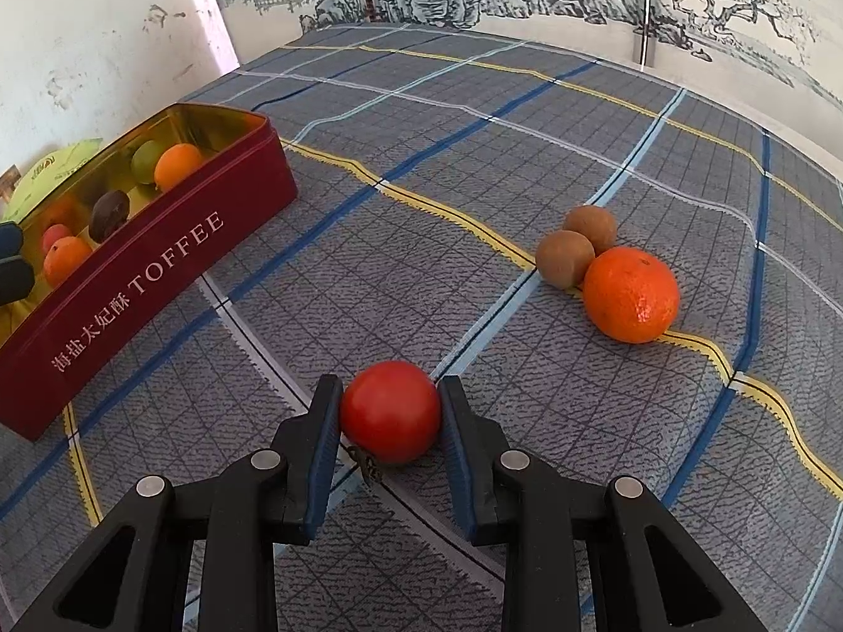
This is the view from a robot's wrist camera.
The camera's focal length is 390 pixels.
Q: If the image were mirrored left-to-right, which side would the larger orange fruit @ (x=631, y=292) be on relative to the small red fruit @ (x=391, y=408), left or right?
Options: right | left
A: left
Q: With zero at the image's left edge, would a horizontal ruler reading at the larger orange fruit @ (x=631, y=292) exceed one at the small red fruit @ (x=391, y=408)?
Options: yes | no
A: yes
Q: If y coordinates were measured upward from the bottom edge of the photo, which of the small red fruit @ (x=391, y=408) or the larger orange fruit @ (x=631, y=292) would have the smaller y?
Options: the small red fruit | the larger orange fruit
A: the small red fruit
